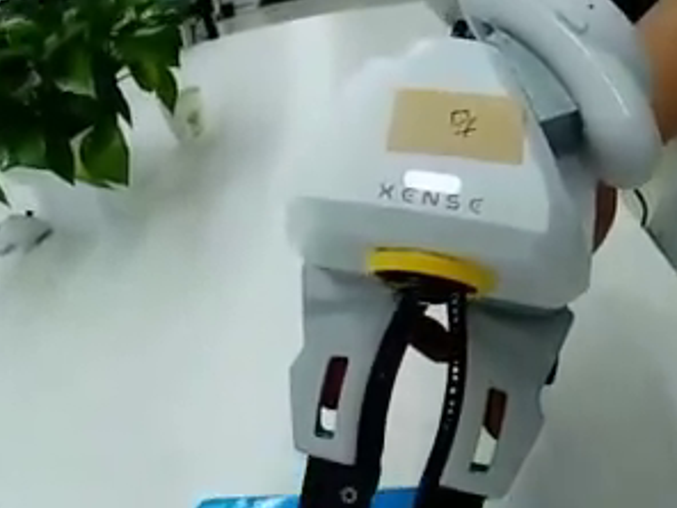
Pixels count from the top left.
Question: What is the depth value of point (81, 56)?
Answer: 0.396 m

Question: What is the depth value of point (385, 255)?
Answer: 0.097 m

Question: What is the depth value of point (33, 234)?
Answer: 0.589 m

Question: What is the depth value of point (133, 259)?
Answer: 0.495 m

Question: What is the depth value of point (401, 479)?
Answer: 0.254 m

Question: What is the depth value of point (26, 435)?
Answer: 0.325 m

